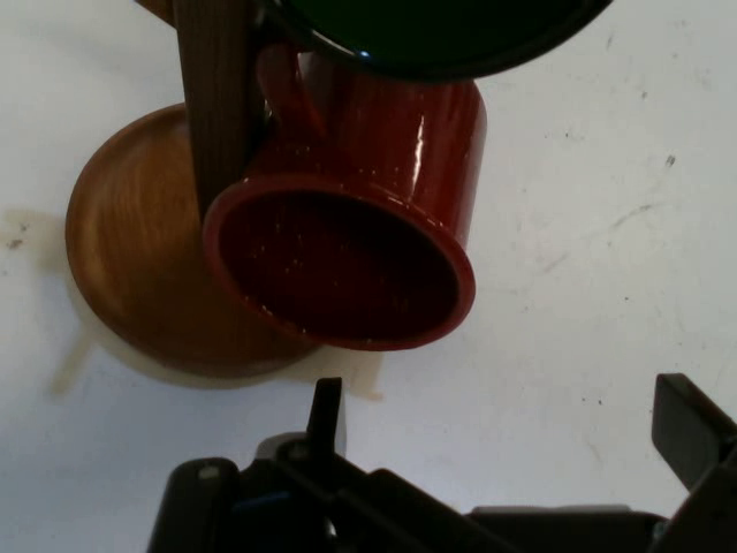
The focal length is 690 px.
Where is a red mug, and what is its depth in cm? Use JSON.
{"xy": [339, 236], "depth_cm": 30.5}
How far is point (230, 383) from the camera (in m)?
0.313
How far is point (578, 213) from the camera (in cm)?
38.1
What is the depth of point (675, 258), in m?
0.376
